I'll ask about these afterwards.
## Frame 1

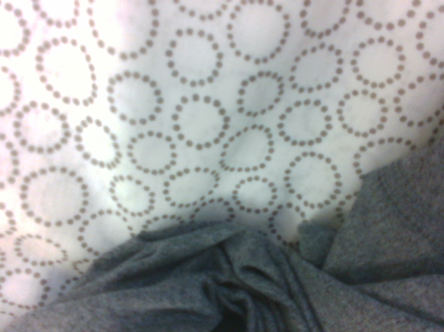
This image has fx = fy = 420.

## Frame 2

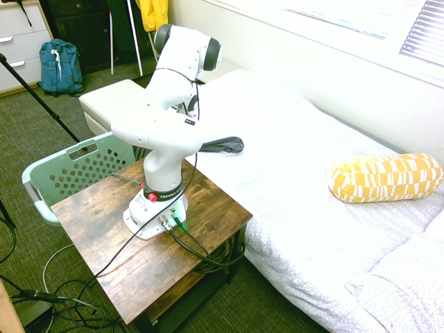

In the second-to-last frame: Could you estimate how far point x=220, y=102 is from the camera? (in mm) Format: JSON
{"answer_mm": 110}
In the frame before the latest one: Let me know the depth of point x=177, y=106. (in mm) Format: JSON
{"answer_mm": 110}
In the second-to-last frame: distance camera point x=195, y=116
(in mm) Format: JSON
{"answer_mm": 111}
